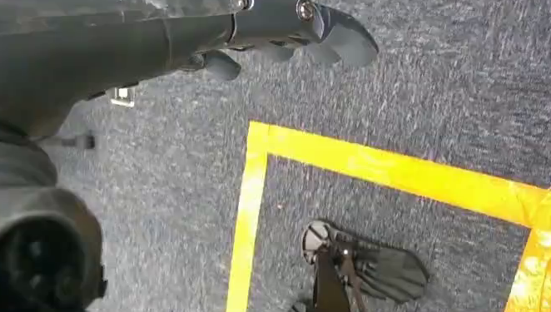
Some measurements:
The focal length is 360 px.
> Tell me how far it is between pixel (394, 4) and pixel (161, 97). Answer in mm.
621 mm
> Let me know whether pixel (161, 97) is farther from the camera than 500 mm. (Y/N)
Y
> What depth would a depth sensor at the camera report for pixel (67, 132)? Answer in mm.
1263 mm
